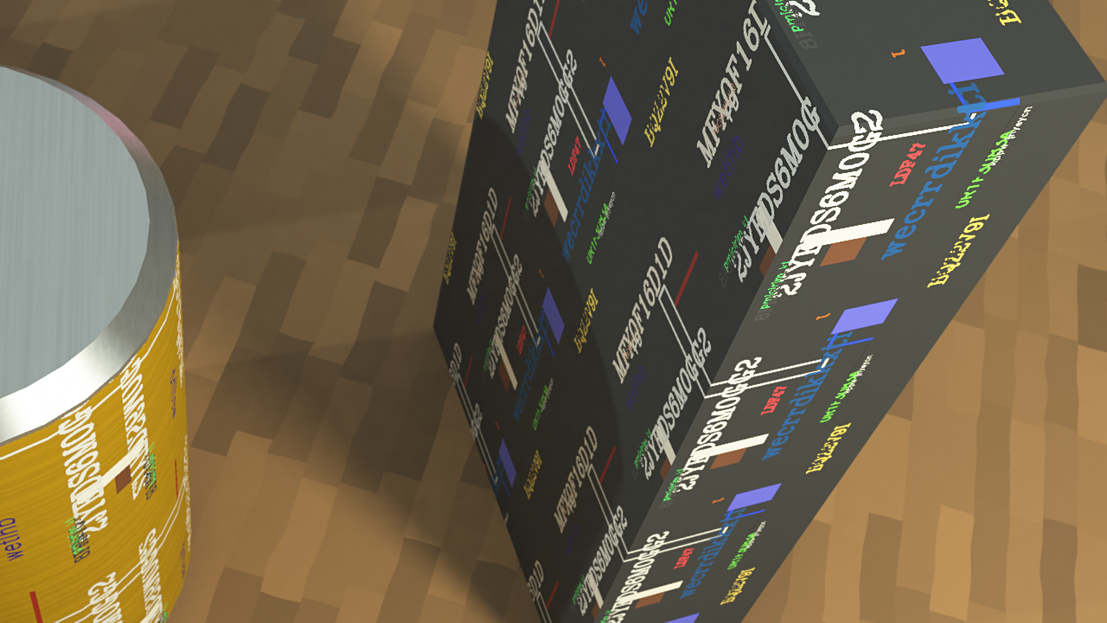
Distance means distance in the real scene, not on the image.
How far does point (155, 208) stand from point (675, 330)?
0.266 ft

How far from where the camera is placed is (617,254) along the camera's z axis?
239 millimetres

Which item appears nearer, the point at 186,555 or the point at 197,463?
the point at 186,555

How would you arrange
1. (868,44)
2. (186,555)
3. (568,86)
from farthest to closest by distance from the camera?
(186,555), (568,86), (868,44)

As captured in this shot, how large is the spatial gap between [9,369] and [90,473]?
0.087 feet

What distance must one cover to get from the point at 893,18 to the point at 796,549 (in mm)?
179

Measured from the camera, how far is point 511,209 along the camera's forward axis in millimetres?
284

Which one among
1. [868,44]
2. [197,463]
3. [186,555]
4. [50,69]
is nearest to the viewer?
[868,44]

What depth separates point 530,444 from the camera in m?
0.30

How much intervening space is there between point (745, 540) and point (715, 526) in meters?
0.01

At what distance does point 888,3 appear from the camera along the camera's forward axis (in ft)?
0.61

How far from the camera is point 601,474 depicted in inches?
10.43

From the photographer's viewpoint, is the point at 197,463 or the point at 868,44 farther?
the point at 197,463

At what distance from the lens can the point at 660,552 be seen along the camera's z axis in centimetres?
26.5

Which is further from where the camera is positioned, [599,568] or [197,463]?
[197,463]

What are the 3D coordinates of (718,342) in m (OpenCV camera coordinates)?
(0.023, 0.004, 0.210)

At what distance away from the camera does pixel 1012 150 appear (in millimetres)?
189

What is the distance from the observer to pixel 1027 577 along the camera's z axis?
34.5cm

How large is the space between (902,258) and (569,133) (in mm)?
68

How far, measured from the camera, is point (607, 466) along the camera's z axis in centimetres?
26.1

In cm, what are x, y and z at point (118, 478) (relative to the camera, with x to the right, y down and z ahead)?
(-6.9, 2.6, 23.6)

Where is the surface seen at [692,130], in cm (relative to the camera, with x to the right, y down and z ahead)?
(1.9, -2.5, 20.5)

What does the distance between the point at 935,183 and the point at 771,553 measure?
117mm
